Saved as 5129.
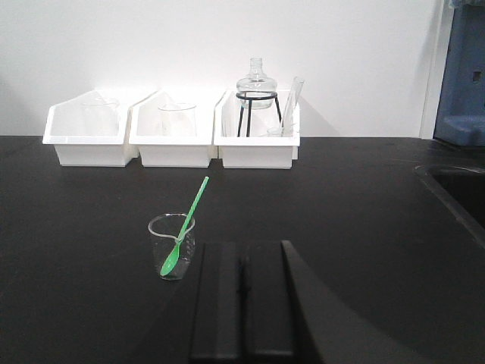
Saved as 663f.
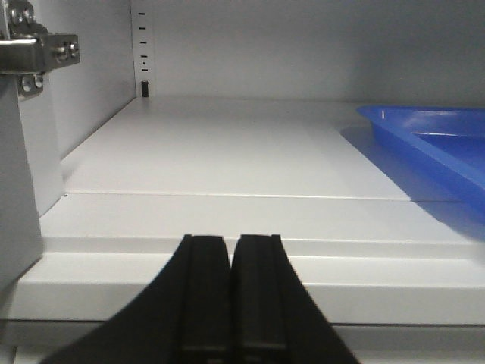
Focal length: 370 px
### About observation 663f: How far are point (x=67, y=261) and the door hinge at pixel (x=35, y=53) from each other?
About 0.101 m.

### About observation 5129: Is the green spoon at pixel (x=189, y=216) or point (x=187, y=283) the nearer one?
Point (x=187, y=283).

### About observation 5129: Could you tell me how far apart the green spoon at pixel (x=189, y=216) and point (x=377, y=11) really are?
About 0.623 m.

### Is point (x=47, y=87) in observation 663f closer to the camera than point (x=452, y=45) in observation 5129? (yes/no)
Yes.

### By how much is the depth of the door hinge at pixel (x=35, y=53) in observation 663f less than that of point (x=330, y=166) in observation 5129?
0.545 m.

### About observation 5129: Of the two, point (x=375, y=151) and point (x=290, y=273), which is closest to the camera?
Point (x=290, y=273).

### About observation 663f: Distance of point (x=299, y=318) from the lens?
About 0.078 m.

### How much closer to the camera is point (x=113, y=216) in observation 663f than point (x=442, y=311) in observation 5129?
0.149 m.

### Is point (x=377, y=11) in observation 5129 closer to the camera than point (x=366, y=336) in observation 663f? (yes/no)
No.

